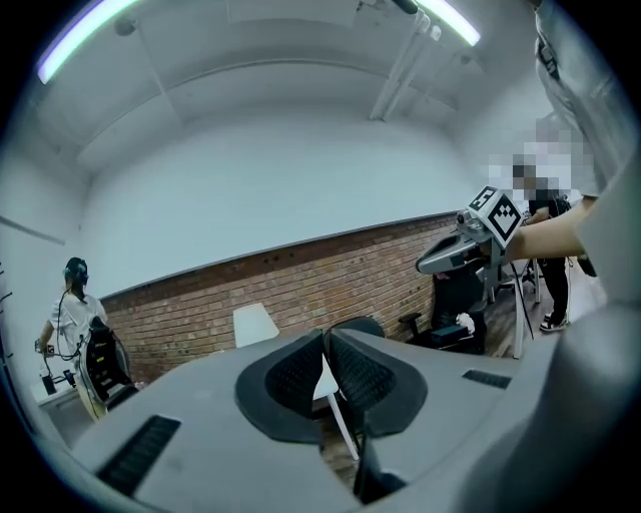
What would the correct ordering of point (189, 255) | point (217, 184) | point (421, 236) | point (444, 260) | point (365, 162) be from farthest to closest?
1. point (421, 236)
2. point (365, 162)
3. point (217, 184)
4. point (189, 255)
5. point (444, 260)

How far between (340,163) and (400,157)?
75.3 centimetres

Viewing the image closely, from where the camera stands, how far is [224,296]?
96.4cm

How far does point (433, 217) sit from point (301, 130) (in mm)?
1665

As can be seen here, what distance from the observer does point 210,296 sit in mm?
942

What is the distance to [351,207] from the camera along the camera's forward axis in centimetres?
112.5

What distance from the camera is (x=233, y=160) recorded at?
100.6cm

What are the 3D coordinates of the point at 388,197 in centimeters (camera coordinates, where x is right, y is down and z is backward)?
(57.1, -50.8, -122.1)

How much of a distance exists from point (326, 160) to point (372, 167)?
0.432 metres

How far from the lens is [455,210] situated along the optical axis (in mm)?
1450

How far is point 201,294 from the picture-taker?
0.928 m

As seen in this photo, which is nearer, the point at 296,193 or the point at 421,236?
the point at 296,193

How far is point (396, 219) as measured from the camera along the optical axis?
1.200 metres

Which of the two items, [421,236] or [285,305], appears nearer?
[285,305]

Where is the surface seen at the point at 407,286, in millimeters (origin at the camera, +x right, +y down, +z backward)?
(761, 275, -1253)

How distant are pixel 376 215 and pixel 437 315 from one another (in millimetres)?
1007

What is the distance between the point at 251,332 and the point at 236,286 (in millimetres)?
511

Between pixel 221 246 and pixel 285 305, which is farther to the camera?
pixel 285 305

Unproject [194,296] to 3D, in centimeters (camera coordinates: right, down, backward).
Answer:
(-95.6, 30.2, -91.3)

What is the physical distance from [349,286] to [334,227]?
1.512ft

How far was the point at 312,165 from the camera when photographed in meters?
1.116

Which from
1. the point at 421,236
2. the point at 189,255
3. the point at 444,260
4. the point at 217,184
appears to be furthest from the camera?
the point at 421,236

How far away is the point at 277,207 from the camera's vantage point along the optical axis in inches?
39.75
